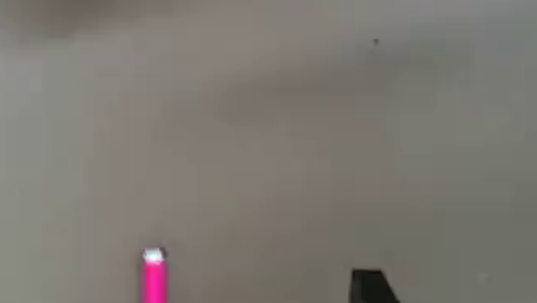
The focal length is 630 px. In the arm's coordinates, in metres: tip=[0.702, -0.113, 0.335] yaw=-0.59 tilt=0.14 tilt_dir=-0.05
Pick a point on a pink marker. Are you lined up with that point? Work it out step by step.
Pink marker: at (153, 256)
Going straight down, the gripper lands at: (145, 116)
Offset right in the picture: about 0.005 m
Offset up in the picture: about -0.110 m
Picture right, in the arm's axes = (cos(yaw), sin(yaw)) = (cos(-0.59), sin(-0.59)) = (0.831, -0.556)
Picture up, in the arm's axes = (-sin(yaw), cos(yaw)) = (0.556, 0.831)
Move = offset right * picture right + offset up * picture up = 0.005 * (0.831, -0.556) + (-0.110) * (0.556, 0.831) = (-0.057, -0.094) m
Target = tip + move = (0.702, -0.113) + (-0.057, -0.094) = (0.645, -0.207) m
Length of the move = sqrt((-0.057)^2 + (-0.094)^2) = 0.110 m
Lined up (within 0.02 m)? 0.110 >= 0.02, so no
